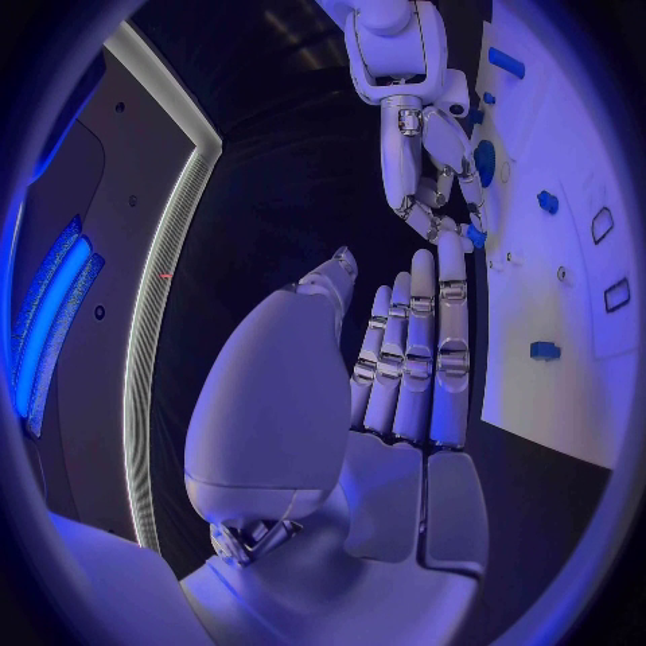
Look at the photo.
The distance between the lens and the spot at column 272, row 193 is 78.5 centimeters.
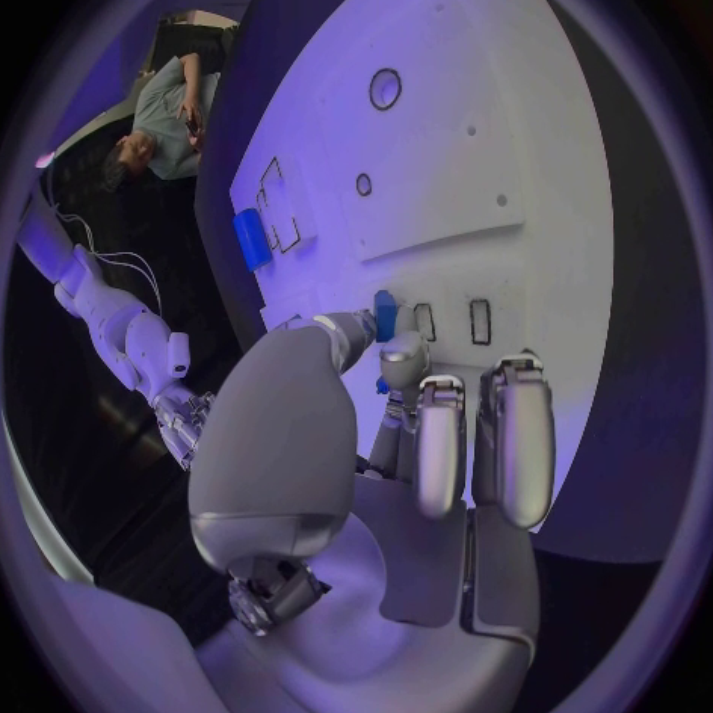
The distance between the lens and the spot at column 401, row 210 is 10.9 centimeters.
